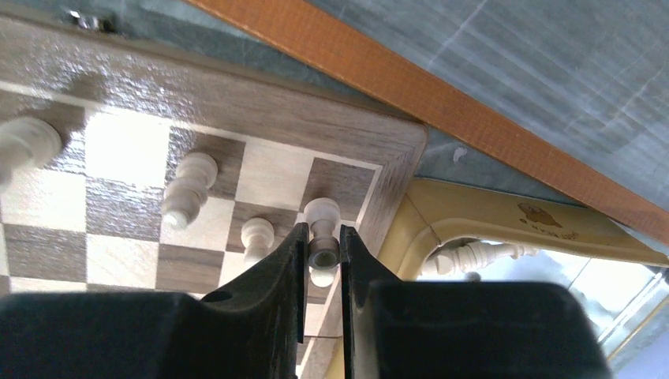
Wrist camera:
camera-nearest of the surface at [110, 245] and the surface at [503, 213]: the surface at [110, 245]
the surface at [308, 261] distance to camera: 140 millimetres
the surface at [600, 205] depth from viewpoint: 208 millimetres
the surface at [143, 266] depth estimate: 169 millimetres
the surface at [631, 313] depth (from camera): 234 millimetres
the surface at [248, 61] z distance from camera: 156 millimetres
